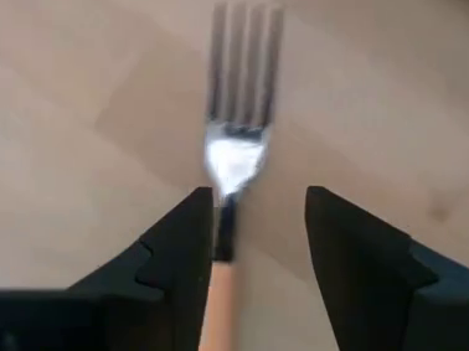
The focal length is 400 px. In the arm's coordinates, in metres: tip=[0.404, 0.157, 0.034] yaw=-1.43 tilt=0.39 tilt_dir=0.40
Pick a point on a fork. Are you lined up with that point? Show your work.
Fork: pixel (237, 145)
Spot straight below the gripper: (266, 181)
Error right in the picture ≈ -0.011 m
Error up in the picture ≈ 0.014 m
Picture right, in the arm's axes = (cos(yaw), sin(yaw)) = (cos(-1.43), sin(-1.43)) = (0.140, -0.990)
Picture up, in the arm's axes = (-sin(yaw), cos(yaw)) = (0.990, 0.140)
Move = error right · picture right + error up · picture up = -0.011 · (0.140, -0.990) + 0.014 · (0.990, 0.140) = (0.012, 0.013) m
Goal = tip + move = (0.404, 0.157) + (0.012, 0.013) = (0.416, 0.170) m
Length of the move = √(0.012² + 0.013²) = 0.018 m
Lined up (within 0.02 m)? 0.018 < 0.02, so yes
